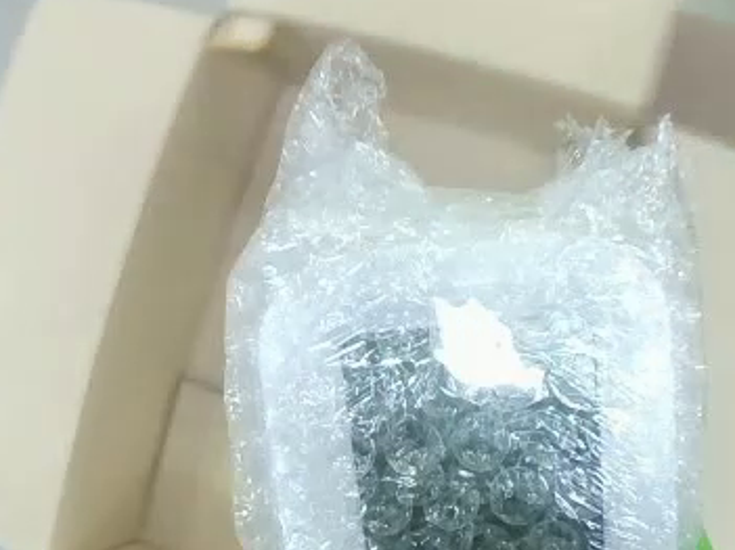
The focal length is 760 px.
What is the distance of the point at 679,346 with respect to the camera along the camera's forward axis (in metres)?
0.11

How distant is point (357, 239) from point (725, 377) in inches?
10.62

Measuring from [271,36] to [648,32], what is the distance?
205mm

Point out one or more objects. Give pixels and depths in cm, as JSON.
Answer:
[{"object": "open cardboard box", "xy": [86, 316], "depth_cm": 41.6}, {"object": "wrapped clock", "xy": [463, 465], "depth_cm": 11.2}]

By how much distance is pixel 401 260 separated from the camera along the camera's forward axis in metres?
0.11

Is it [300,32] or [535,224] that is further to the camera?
[300,32]

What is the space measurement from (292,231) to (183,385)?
0.42 meters

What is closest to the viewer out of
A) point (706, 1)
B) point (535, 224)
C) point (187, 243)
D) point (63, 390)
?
point (535, 224)

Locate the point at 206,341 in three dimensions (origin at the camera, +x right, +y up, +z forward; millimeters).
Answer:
(-111, -44, 509)

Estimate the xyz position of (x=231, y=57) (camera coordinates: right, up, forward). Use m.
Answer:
(-0.085, 0.134, 0.449)

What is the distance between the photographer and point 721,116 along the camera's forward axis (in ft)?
1.43

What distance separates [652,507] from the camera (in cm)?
11.1

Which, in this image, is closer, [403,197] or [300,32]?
[403,197]

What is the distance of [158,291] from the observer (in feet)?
1.50

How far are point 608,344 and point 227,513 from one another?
1.409 feet

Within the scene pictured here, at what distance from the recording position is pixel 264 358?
0.11 m

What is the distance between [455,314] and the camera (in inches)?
4.37

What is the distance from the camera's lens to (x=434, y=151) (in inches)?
18.93
